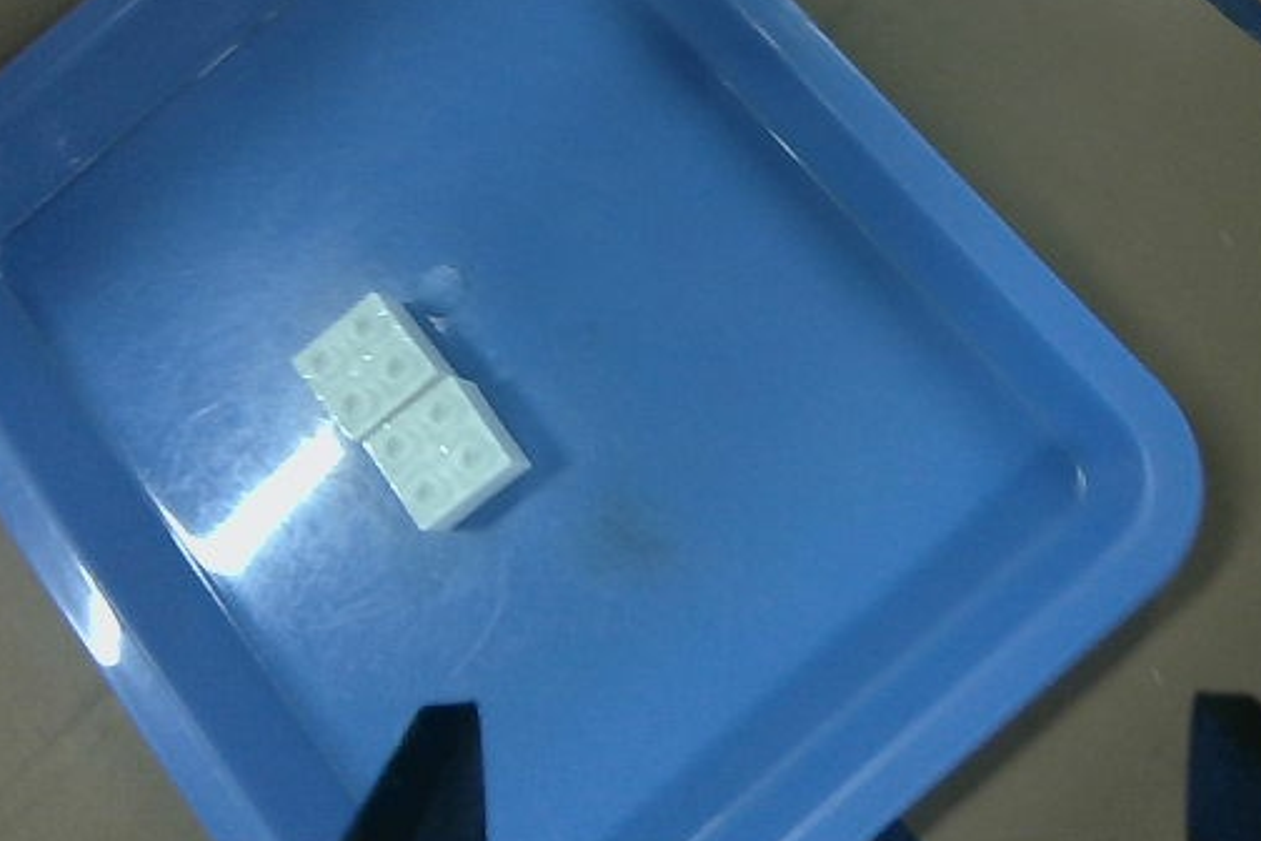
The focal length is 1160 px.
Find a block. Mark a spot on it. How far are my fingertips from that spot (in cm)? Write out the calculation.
Where the fingertips would meet: at (831, 732), depth ≈ 16.0 cm
Block: at (446, 454), depth ≈ 32.7 cm
Forward = object depth - fingertip depth = 32.7 - 16.0 = 16.7 cm
Right of the fingertips ≈ -9.7 cm
Down from the fingertips ≈ -1.6 cm
Distance = √(forward² + right² + down²) = √(16.7² + (-9.7)² + (-1.6)²) = 19.4 cm
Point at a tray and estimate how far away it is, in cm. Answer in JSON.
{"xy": [451, 61], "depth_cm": 37.0}
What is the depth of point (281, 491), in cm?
35.1
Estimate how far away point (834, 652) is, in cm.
32.3
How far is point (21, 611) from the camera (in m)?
0.355
